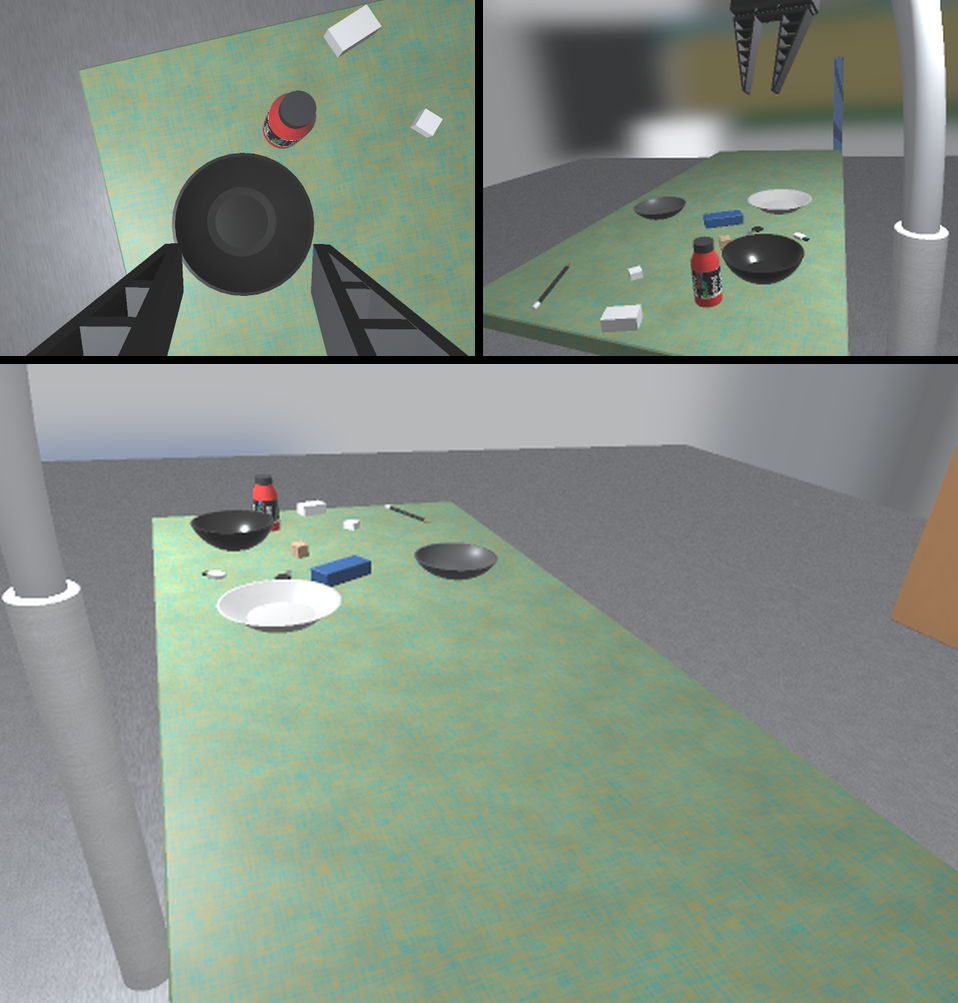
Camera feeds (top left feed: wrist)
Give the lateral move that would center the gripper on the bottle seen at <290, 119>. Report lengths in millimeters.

35 right

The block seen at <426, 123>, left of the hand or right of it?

right

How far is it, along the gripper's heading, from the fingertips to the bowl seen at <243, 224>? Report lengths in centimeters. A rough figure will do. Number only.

27

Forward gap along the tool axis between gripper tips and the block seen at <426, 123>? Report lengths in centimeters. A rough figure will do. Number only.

31

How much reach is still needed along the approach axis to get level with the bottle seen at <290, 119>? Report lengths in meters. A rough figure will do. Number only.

0.22

